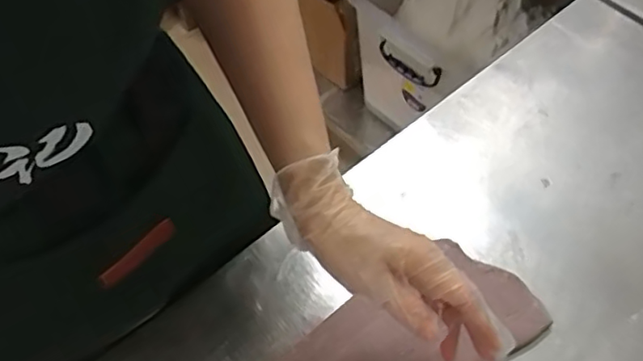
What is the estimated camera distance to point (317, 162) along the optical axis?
1.324ft

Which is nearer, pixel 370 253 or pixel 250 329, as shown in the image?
pixel 370 253

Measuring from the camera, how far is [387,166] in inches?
23.29

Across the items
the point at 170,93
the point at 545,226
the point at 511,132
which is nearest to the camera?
the point at 170,93

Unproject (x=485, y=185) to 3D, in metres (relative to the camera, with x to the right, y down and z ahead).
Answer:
(0.164, 0.006, 0.595)

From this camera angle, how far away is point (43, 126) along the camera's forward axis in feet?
0.927

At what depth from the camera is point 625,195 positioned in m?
0.573

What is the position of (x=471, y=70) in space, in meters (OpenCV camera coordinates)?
(0.311, -0.222, 1.253)

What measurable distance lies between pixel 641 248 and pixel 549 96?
19.0cm

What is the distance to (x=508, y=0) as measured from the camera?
1246 millimetres

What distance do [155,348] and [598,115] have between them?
19.12 inches

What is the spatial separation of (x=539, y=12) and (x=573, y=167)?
0.802m

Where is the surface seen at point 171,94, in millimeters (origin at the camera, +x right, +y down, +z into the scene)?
(-104, -59, 431)

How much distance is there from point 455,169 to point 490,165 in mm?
39

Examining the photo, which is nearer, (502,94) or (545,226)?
(545,226)

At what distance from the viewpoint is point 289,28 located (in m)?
0.408

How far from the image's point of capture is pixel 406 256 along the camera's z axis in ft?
1.246

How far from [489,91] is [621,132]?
139mm

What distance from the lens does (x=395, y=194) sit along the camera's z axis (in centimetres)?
58.5

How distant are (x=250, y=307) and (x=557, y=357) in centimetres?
26.5

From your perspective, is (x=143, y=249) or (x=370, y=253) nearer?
(x=370, y=253)

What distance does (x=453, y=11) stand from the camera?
4.300 feet

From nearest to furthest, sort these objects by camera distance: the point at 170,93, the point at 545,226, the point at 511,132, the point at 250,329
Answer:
the point at 170,93 < the point at 250,329 < the point at 545,226 < the point at 511,132
